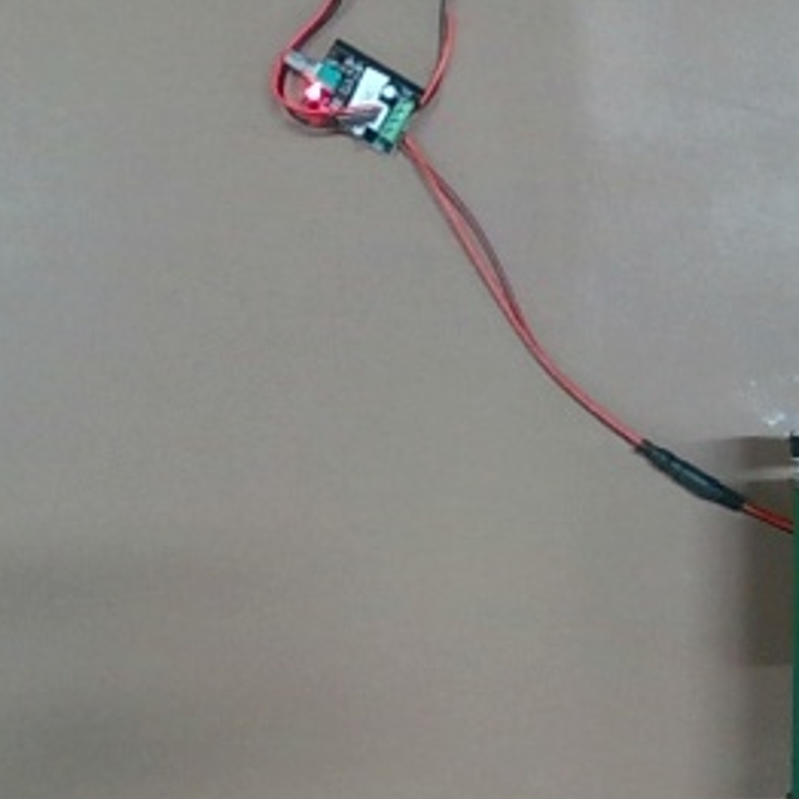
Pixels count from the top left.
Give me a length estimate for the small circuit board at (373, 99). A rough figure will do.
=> 5 centimetres
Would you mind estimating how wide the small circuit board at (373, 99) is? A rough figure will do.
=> 4 centimetres
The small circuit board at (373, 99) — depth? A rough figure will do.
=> 56 centimetres
